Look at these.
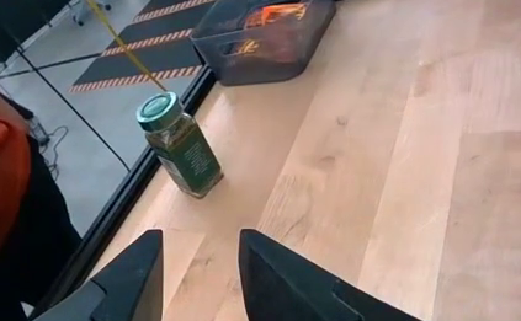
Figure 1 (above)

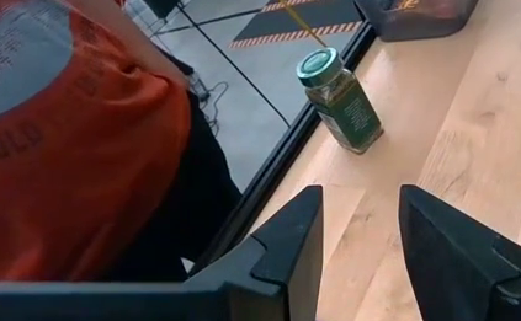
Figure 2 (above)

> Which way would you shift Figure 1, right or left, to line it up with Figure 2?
Right
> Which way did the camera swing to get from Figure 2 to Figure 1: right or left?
Right
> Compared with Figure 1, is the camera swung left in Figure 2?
Yes
